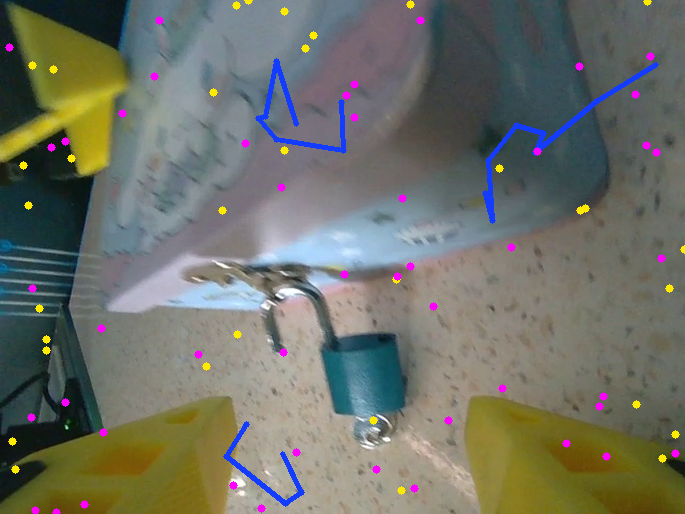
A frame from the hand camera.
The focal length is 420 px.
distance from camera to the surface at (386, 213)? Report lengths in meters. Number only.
0.088

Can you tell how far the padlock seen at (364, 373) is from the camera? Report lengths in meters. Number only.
0.128

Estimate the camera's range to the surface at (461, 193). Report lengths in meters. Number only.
0.083

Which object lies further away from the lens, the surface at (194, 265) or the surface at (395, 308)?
surface at (395, 308)

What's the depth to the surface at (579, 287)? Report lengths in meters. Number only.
0.104

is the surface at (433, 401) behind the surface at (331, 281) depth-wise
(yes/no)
No

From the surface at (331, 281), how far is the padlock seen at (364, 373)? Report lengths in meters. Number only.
0.038

